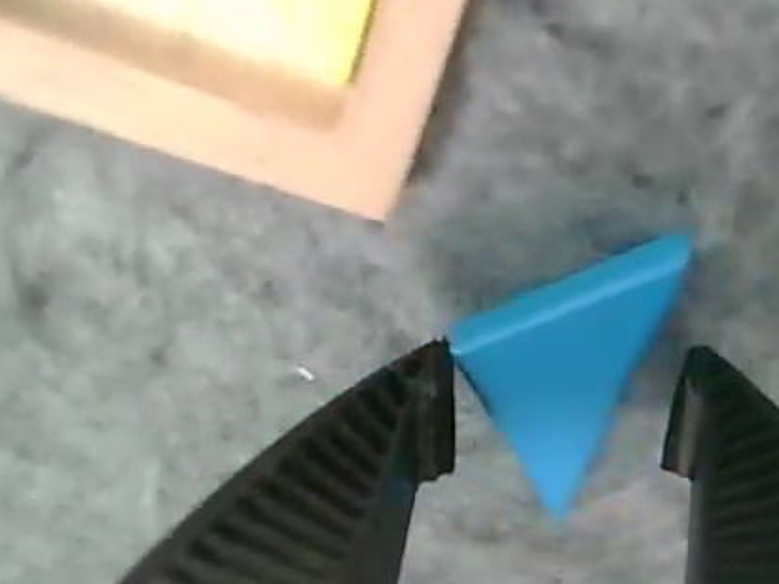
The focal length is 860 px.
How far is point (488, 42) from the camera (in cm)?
10.6
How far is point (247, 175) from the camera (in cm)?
10.4
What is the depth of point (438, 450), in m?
0.115
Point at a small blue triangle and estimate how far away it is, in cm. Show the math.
Pixel: (569, 347)
Edge pixels: (493, 309), (629, 378)
Apparent size = √((629 − 493)² + (378 − 309)²) = 153 px
Actual size ≈ 2.1 cm
Depth = focal length × actual size / apparent size = 860 × 2.1 / 153 = 11.8 cm
